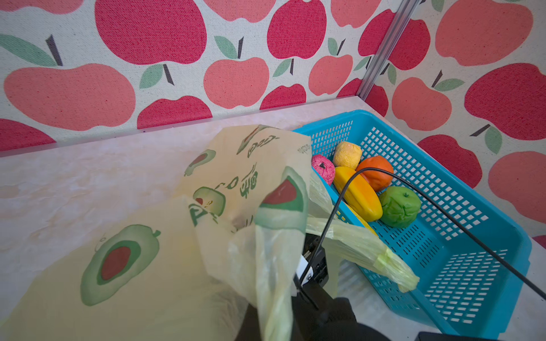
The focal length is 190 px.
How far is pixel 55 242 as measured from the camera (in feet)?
0.93

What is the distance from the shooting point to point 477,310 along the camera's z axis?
9.14 inches

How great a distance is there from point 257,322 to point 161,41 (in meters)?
0.48

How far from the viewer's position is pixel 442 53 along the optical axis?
55.2 cm

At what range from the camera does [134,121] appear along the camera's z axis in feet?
1.51

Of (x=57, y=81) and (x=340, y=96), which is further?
(x=340, y=96)

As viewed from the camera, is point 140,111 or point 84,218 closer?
point 84,218

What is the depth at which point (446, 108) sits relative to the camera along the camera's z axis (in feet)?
1.87

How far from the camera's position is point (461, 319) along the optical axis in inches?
9.15

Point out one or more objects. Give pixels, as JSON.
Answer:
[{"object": "black cable", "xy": [443, 211]}]

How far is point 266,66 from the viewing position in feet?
1.74

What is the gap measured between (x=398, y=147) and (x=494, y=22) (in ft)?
1.25

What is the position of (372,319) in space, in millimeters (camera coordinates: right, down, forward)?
(158, 217, 290)

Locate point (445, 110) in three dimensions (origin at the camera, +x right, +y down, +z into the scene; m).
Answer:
(0.534, -0.159, 0.578)

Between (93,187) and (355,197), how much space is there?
1.611ft

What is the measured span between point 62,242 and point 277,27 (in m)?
0.57

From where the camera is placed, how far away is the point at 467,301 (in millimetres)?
252
